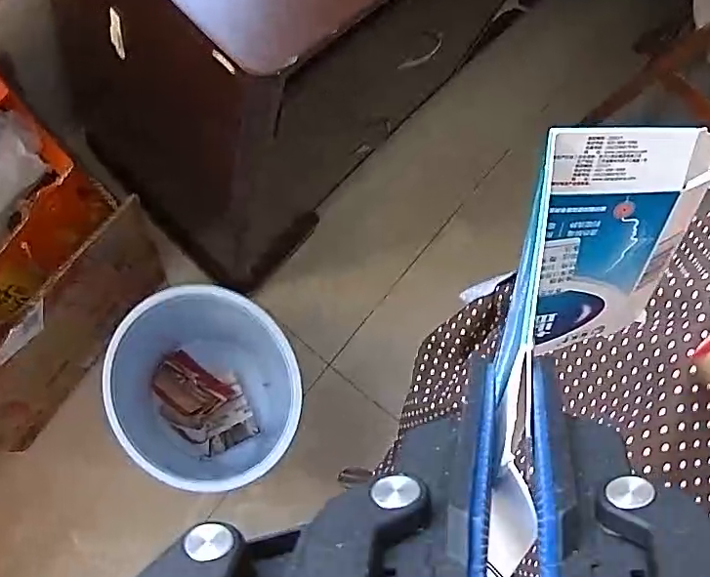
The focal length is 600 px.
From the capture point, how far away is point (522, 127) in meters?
1.191

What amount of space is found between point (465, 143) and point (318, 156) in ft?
1.732

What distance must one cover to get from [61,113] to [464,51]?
0.723 metres

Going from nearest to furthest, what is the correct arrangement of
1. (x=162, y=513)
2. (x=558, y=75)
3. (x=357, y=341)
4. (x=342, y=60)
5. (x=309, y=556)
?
(x=309, y=556), (x=342, y=60), (x=162, y=513), (x=357, y=341), (x=558, y=75)

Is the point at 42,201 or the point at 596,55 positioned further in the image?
the point at 596,55

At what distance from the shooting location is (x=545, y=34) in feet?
4.162

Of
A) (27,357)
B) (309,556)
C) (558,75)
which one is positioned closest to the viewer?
(309,556)

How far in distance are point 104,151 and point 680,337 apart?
0.942 metres

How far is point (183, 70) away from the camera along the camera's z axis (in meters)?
0.466

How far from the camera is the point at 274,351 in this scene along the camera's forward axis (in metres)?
0.765

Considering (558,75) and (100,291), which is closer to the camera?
(100,291)

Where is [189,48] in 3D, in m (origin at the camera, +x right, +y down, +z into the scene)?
(-0.134, -0.176, 0.424)

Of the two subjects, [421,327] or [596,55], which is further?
[596,55]

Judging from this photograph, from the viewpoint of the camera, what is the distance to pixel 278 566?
0.077 m

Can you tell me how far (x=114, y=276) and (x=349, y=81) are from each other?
423 mm

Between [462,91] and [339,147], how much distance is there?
20.27 inches

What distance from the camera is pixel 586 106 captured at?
1.239 meters

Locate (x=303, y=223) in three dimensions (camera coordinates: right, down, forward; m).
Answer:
(-0.087, -0.107, 0.998)

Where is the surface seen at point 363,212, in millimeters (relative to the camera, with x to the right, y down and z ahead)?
(15, -135, 1075)

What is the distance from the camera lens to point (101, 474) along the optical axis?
88.5cm

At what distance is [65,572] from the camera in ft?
2.726

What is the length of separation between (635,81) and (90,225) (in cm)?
94.8

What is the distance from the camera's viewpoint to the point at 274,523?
921 millimetres
